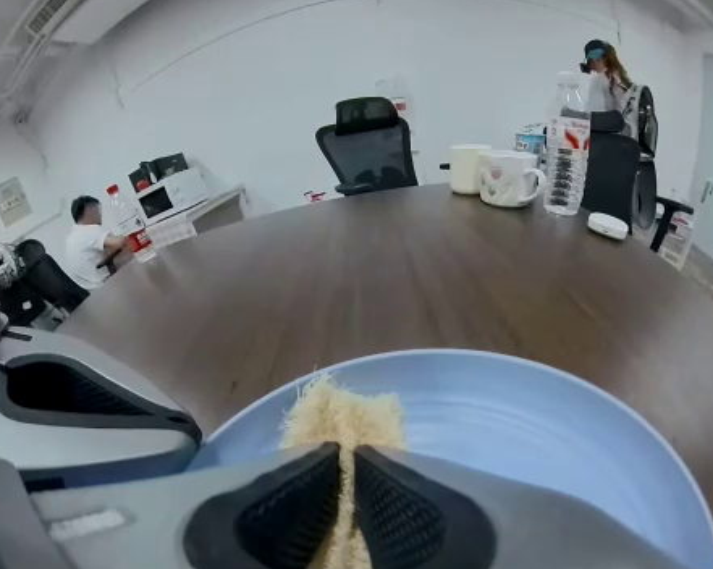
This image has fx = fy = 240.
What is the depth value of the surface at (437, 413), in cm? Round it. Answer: 12
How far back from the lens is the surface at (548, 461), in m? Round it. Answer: 0.08
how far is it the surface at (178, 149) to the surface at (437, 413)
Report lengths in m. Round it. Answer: 3.17
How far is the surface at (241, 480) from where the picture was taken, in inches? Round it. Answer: 2
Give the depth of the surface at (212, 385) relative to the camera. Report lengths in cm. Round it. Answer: 17
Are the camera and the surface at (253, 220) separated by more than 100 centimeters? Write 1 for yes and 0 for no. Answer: 0
